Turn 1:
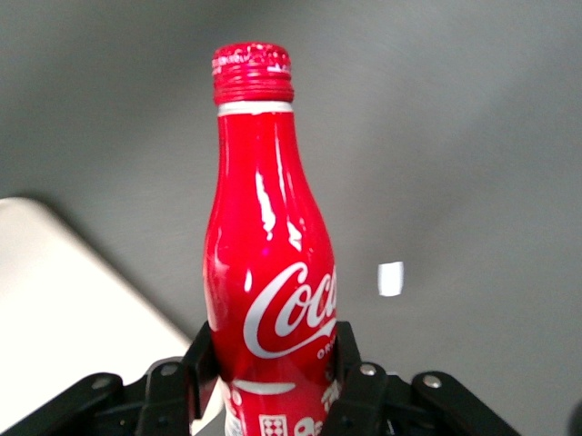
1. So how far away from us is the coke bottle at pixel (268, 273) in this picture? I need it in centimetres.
Depth: 10.9 cm.
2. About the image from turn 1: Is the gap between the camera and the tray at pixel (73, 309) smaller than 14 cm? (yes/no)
No.
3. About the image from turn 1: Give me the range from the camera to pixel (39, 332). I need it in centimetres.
Maybe 32.4 cm.
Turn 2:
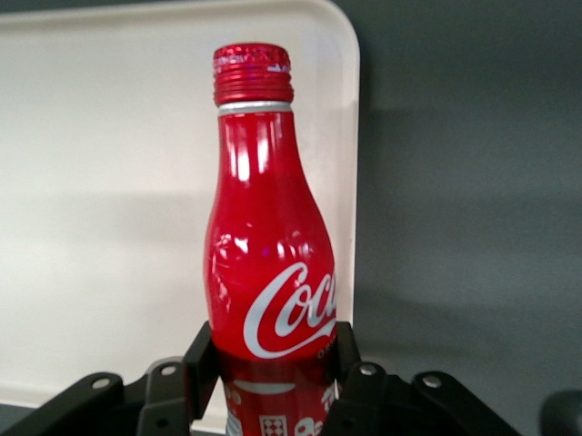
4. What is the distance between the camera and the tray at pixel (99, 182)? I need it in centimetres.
I'd say 22.9 cm.
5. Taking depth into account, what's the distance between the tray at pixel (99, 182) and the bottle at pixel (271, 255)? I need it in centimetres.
17.4 cm
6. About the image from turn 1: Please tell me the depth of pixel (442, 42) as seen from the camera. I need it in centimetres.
I'd say 27.3 cm.
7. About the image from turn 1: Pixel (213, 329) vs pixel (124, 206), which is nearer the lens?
Should be pixel (213, 329).
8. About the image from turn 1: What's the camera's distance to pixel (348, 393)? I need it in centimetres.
It's about 9.3 cm away.
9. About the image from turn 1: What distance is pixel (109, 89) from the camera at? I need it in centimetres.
It's about 28.9 cm away.
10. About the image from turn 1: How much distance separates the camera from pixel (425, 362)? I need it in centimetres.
Roughly 31.8 cm.
